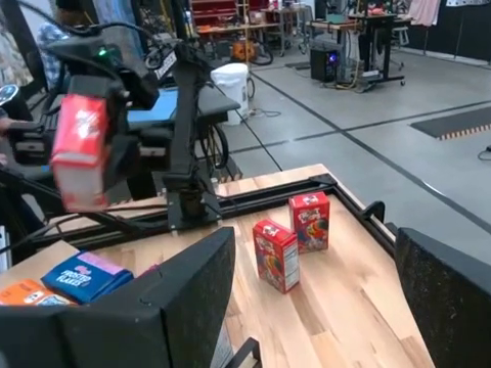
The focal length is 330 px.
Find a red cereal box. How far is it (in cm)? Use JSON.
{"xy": [274, 238], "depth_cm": 55.7}
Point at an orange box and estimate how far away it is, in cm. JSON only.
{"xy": [27, 292], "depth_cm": 27.1}
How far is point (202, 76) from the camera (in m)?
0.755
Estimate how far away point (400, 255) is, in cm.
10.2
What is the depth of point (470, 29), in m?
5.474
